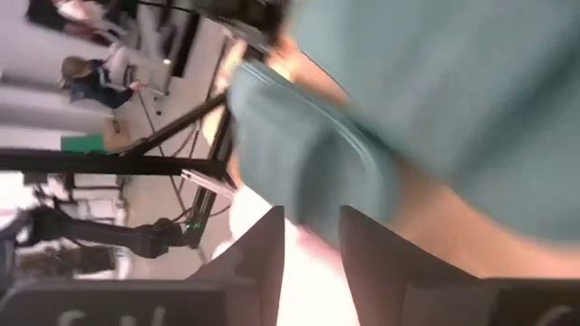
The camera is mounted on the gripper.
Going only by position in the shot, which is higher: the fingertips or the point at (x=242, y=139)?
the point at (x=242, y=139)
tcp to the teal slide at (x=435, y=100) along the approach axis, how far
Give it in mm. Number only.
107
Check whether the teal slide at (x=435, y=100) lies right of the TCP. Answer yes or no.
yes
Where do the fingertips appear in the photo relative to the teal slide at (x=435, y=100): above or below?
below
